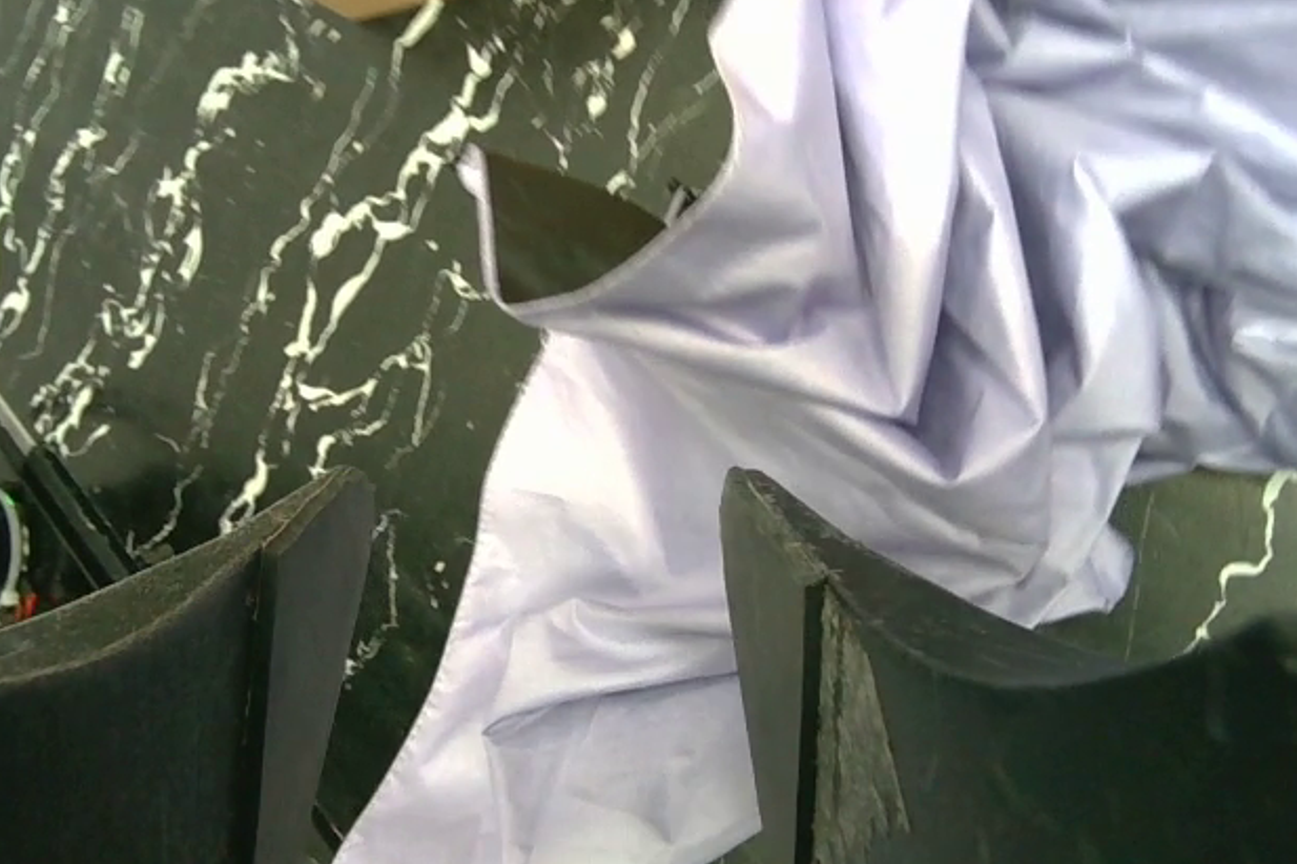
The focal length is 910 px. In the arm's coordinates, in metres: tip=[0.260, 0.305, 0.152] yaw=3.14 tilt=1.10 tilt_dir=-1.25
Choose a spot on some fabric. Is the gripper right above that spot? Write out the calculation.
Fabric: pixel (1066, 259)
Going straight down, the gripper lands at: (807, 492)
Gap right in the image ≈ 0.074 m
Gap up in the image ≈ 0.047 m
Image right, in the arm's axes = (cos(yaw), sin(yaw)) = (cos(3.14), sin(3.14)) = (-1.000, 0.002)
Image up, in the arm's axes = (-sin(yaw), cos(yaw)) = (-0.002, -1.000)
Move = gap right · image right + gap up · image up = 0.074 · (-1.000, 0.002) + 0.047 · (-0.002, -1.000) = (-0.074, -0.047) m
New position = tip + move = (0.260, 0.305) + (-0.074, -0.047) = (0.186, 0.258) m
Distance to move = √((-0.074)² + (-0.047)²) = 0.088 m
Lined up (within 0.02 m)? 0.088 ≥ 0.02, so no
